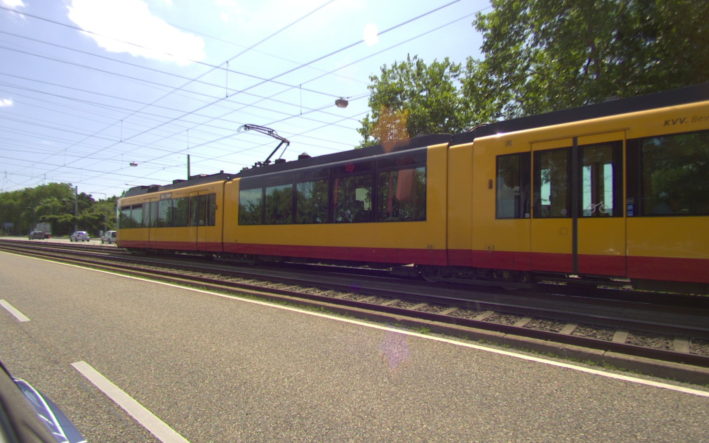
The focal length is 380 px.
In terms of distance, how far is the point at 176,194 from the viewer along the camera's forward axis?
1751cm

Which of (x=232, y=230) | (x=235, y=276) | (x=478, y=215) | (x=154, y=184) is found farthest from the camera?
(x=154, y=184)

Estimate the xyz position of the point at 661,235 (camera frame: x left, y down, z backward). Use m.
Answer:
(-5.04, 0.23, -6.31)

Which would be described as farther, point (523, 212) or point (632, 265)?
point (523, 212)

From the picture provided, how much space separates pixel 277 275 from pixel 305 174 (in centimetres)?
326

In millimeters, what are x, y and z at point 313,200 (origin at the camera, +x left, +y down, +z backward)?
(1684, -825, -15297)

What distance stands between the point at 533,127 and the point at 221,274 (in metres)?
10.4

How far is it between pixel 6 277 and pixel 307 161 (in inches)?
414

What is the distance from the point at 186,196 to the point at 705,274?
17281 millimetres

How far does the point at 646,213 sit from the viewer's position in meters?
6.38

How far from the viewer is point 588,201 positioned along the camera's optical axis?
22.7 feet

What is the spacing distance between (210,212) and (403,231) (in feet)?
32.1

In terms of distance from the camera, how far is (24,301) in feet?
25.5

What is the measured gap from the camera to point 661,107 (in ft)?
21.0

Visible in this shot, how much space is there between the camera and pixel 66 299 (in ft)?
26.2

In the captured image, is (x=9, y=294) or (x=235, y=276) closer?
(x=9, y=294)

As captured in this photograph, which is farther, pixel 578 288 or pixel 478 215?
pixel 478 215

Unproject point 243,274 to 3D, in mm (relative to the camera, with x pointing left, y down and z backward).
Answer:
(3617, 1662, -12251)

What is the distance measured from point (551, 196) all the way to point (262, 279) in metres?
8.17

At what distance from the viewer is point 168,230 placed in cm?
1811

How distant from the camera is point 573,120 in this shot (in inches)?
285

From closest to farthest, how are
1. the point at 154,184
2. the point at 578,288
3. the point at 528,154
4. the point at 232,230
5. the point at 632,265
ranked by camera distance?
the point at 632,265, the point at 578,288, the point at 528,154, the point at 232,230, the point at 154,184

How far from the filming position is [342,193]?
14.2m
